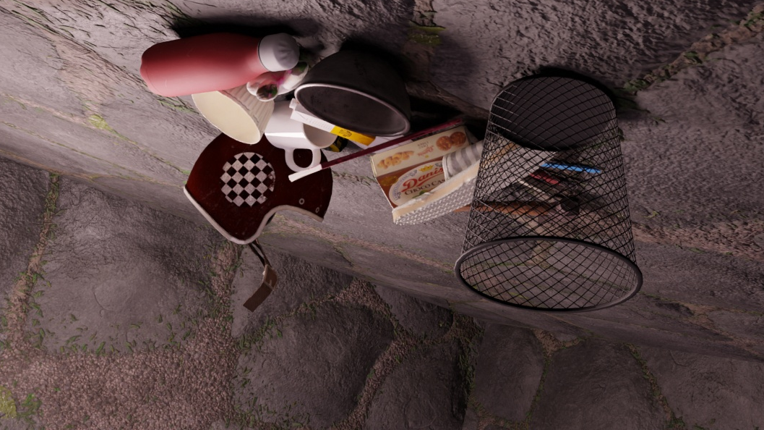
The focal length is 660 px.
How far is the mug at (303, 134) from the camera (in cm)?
100.0
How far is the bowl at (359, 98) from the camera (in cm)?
81.5
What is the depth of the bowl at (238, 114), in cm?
95.8
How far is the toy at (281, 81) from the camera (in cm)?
86.5
